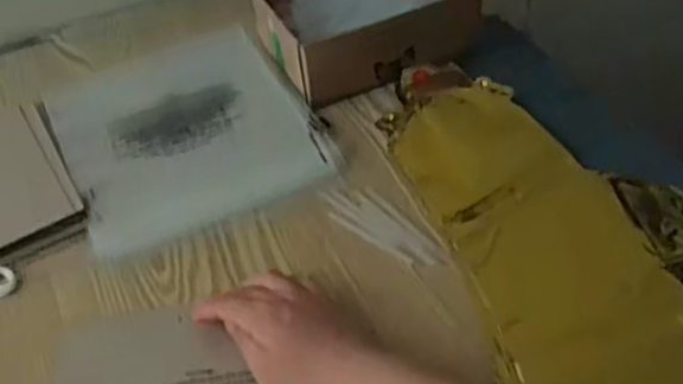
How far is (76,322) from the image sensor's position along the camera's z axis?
0.520 metres

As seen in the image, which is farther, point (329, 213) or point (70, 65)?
point (70, 65)

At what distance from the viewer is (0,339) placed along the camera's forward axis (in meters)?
0.512

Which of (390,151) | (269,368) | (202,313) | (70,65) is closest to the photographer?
(269,368)

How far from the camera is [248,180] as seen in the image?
606mm

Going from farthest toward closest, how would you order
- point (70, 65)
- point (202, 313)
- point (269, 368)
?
point (70, 65), point (202, 313), point (269, 368)

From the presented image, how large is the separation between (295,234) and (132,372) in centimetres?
15.8

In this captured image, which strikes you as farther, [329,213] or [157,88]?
[157,88]

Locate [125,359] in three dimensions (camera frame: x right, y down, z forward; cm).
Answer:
(-14.7, 11.3, 49.7)

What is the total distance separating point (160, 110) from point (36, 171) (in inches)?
4.74

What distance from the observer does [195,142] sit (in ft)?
2.102

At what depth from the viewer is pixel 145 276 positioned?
547mm

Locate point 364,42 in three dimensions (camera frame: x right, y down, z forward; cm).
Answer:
(2.0, -13.4, 65.7)

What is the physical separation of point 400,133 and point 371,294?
171mm

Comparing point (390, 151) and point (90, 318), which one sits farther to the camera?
point (390, 151)

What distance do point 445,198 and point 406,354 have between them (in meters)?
0.143

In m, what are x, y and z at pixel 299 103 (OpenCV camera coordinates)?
(-0.038, -0.079, 0.661)

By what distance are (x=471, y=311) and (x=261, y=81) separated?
30.5cm

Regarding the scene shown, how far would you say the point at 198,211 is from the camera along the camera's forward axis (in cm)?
58.7

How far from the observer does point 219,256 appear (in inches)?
21.91

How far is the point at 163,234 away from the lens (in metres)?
0.574

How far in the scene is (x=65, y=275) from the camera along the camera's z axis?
550 mm

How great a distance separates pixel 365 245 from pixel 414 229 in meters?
0.040
